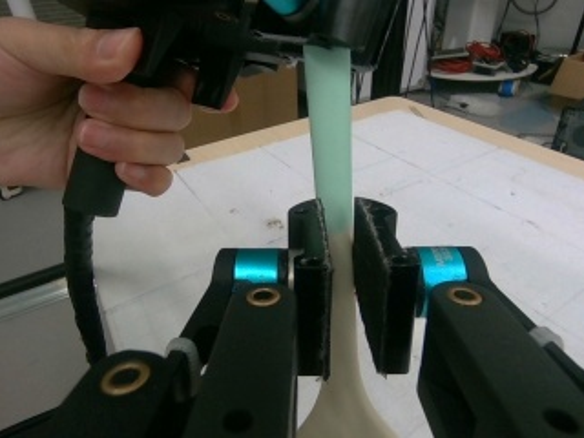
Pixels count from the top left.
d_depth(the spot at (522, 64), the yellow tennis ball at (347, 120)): not in this picture
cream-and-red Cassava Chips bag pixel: not in frame
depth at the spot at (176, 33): 152 mm
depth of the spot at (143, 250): 374 mm
